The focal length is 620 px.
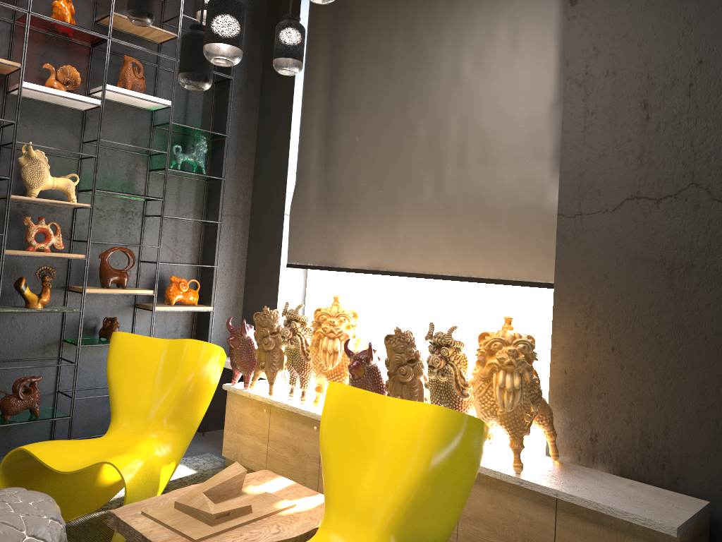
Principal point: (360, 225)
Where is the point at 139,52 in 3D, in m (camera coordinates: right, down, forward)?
(-1.63, -1.27, 4.58)

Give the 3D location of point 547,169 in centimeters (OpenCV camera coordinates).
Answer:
(99, -30, 331)

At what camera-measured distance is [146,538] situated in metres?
2.28

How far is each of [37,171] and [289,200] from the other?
1.74 m

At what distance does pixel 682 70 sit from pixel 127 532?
2.93 m

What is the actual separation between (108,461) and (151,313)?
1768mm

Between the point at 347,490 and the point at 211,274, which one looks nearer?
the point at 347,490

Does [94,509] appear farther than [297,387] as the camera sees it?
No

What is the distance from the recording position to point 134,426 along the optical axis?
3.26 m

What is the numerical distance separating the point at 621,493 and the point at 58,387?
11.5ft

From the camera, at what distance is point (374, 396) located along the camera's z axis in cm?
235

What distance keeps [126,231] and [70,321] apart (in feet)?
2.38

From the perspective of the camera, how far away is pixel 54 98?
400 cm

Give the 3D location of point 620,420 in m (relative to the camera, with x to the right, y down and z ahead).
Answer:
(1.13, 0.85, 2.72)

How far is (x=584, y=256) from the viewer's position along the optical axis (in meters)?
2.90

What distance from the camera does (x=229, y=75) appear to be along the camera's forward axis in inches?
190

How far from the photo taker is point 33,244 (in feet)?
12.8

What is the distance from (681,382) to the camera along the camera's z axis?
2.57 metres

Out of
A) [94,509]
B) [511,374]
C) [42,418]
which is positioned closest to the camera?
[511,374]

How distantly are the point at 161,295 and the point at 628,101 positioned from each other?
3.49 metres

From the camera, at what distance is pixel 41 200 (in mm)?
3847

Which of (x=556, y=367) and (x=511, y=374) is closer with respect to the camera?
(x=511, y=374)

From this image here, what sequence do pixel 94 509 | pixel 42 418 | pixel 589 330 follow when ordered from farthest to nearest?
pixel 42 418 > pixel 94 509 > pixel 589 330
